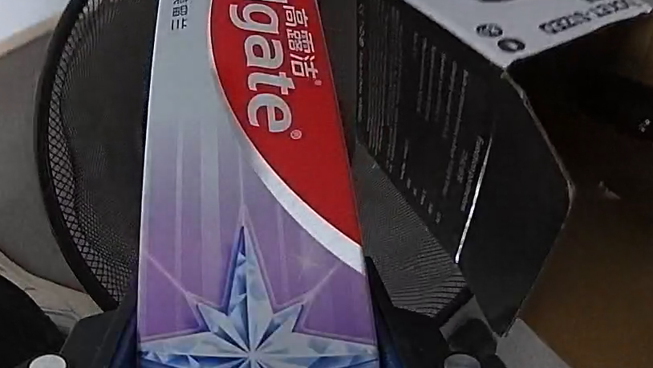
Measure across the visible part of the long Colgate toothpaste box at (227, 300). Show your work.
True size ~ 4.6 cm
Endpoints: (138, 307), (367, 291)
Size in the image = sqrt((367 - 138)**2 + (307 - 291)**2) = 230 px
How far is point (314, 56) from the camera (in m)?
0.129
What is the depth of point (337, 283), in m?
0.096
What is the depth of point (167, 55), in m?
0.134
